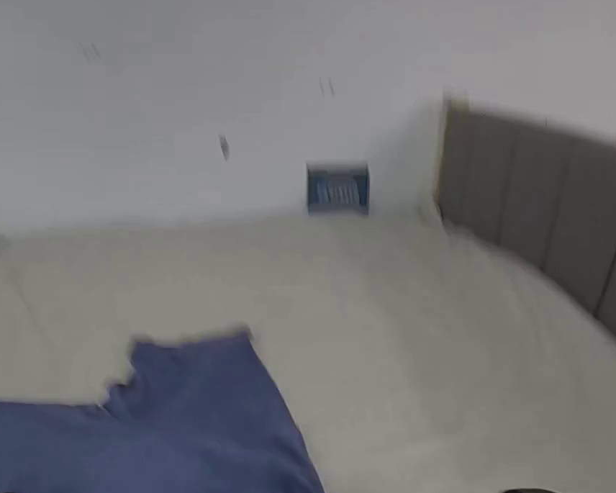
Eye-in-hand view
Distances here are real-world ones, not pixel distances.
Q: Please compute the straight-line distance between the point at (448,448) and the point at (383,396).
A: I get 10.0 cm.
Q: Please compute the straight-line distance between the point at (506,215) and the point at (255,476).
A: I get 69.7 cm.
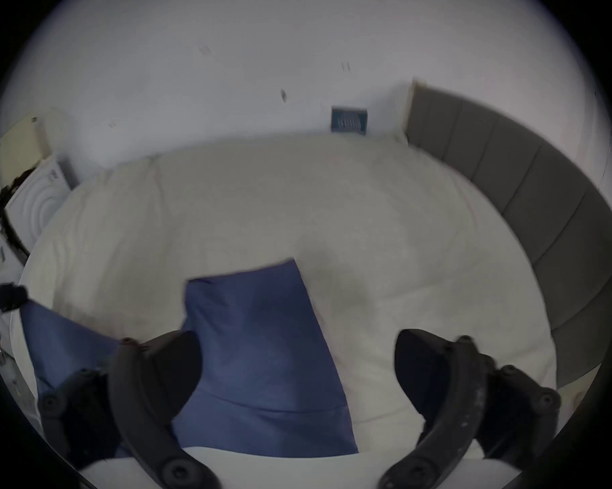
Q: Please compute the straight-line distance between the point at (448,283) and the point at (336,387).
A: I get 22.7 cm.
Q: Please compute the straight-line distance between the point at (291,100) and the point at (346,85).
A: I get 25.7 cm.
